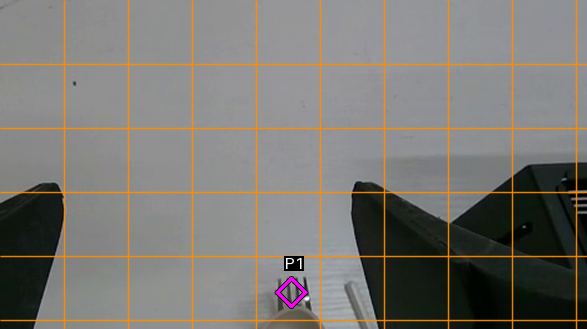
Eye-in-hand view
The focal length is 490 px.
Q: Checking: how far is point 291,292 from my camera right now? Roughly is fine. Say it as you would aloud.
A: thirty-six centimetres
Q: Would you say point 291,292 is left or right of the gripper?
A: right
